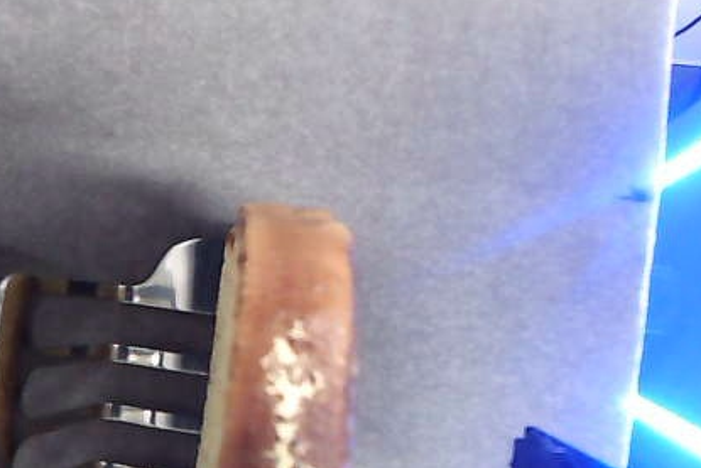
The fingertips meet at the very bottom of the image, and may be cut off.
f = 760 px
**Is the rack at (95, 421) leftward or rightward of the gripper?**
left

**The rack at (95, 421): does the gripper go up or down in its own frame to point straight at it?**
Down

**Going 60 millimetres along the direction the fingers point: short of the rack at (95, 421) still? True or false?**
True

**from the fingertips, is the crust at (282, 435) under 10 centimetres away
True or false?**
True

